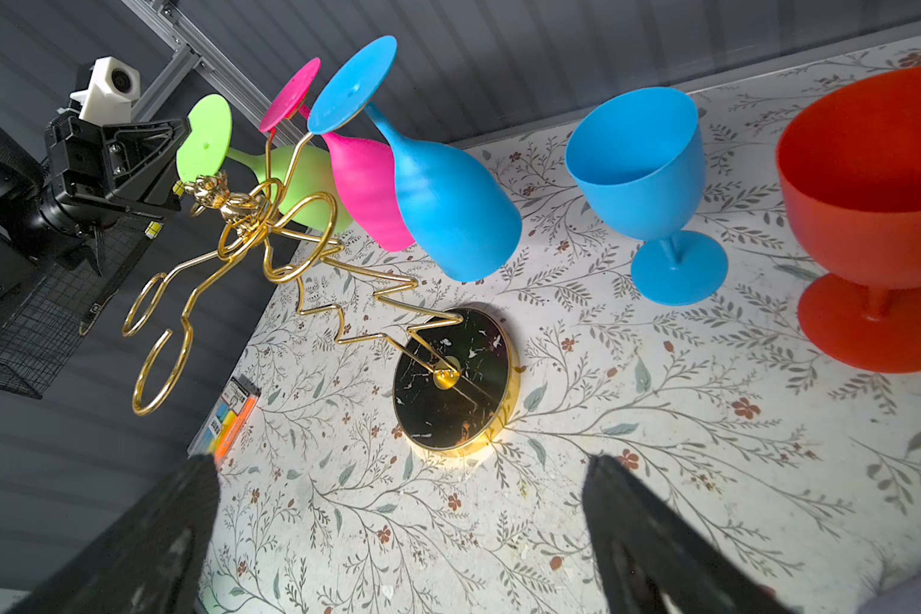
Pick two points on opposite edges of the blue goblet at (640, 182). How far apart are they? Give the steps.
Physical size ≈ 18.5 cm
Opposite edges: (622, 94), (665, 304)
Apparent size = √((665 - 622)² + (304 - 94)²) = 214 px
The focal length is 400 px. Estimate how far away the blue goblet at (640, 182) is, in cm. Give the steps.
Distance = focal length × physical size / apparent size = 400 × 18.5 / 214 = 34.6 cm
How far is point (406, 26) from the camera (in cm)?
59.2
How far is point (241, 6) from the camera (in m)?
0.69
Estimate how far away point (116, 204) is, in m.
0.36
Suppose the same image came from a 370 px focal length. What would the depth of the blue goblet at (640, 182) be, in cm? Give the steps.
Distance = focal length × physical size / apparent size = 370 × 18.5 / 214 = 32.0 cm
